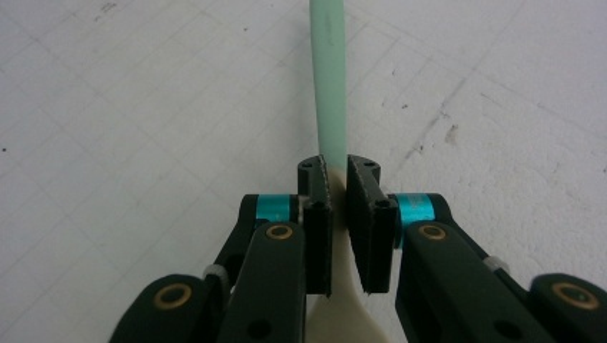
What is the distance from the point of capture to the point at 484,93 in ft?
0.492

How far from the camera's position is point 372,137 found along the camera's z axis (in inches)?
5.61

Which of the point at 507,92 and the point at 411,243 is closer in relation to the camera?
the point at 411,243

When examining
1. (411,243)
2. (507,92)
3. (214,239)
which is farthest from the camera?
(507,92)

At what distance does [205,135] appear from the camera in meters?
0.145

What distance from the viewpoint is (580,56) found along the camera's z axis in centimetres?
15.7

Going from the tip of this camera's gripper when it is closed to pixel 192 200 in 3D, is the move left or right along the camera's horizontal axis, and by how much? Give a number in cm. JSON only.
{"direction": "left", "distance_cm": 5.7}

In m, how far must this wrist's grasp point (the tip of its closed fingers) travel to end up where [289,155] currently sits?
0.035

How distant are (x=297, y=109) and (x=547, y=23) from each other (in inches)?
5.64

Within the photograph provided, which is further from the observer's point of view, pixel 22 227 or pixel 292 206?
pixel 22 227

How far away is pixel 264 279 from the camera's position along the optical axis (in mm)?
55

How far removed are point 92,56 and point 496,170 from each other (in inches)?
8.21

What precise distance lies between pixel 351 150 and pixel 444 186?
0.043 m

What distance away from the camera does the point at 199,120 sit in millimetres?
148

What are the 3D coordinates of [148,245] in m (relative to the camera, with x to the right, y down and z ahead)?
(-0.064, 0.031, 0.127)

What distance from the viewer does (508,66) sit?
0.156 meters

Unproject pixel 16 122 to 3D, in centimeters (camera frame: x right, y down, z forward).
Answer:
(-14.0, -2.4, 15.1)

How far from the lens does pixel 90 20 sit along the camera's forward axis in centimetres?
17.4

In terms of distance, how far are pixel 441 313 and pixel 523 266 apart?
0.093 meters

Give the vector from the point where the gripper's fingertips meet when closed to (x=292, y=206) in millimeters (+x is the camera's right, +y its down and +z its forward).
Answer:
(-12, 3, -32)

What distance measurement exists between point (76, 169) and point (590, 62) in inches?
9.99

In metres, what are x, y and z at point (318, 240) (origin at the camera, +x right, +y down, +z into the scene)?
(0.004, 0.017, 0.074)

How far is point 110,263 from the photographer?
0.410ft

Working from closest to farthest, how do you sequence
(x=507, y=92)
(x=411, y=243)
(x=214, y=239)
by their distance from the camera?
(x=411, y=243), (x=214, y=239), (x=507, y=92)

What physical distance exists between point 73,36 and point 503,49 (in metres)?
0.231

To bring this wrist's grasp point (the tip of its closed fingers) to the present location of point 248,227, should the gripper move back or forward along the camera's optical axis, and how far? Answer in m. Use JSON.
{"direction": "back", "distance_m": 0.035}
